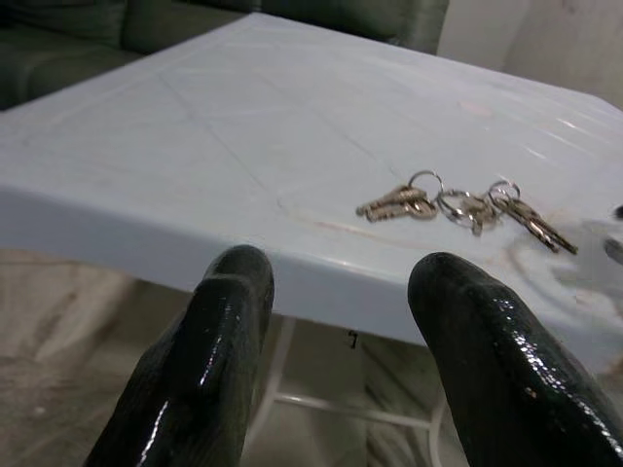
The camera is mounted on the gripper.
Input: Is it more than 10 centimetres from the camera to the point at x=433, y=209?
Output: yes
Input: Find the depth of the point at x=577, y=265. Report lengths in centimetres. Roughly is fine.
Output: 24 centimetres
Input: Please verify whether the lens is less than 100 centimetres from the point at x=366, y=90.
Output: yes
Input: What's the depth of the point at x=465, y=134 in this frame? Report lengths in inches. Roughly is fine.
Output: 16 inches
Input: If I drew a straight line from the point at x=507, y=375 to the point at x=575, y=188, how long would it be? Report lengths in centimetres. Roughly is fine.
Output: 36 centimetres
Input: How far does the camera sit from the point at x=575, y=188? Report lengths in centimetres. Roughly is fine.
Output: 35 centimetres
